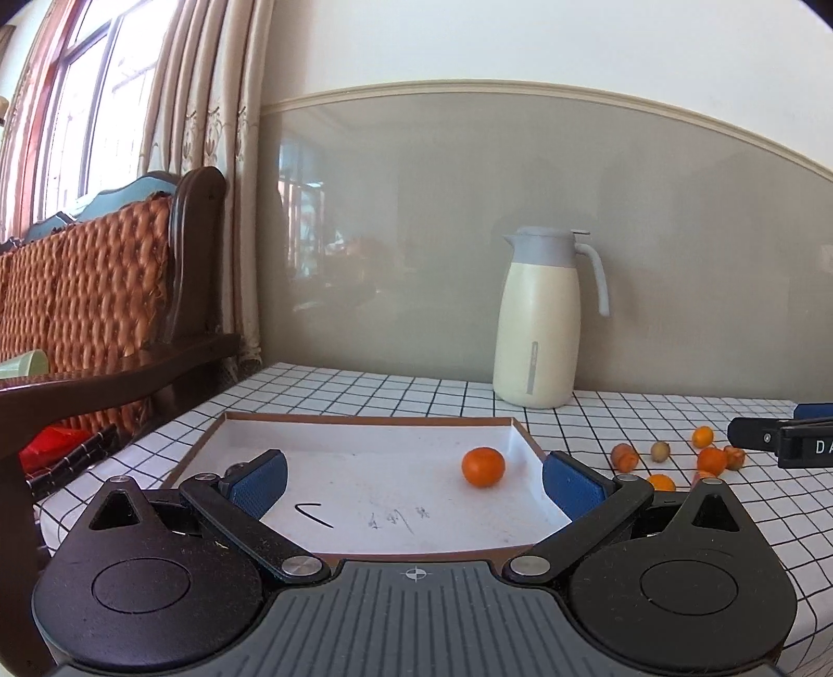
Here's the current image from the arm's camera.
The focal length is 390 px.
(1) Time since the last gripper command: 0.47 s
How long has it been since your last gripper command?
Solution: It has been 0.47 s since my last gripper command.
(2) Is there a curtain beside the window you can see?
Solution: Yes, a curtain hangs beside the window.
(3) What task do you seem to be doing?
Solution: I seem to be moving small round fruits between the table and the white surface with a brown border.
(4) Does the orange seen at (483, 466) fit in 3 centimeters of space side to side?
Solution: No
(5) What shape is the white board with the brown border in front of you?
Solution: It is rectangular.
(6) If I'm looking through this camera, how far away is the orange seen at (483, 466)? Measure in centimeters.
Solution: 36 centimeters
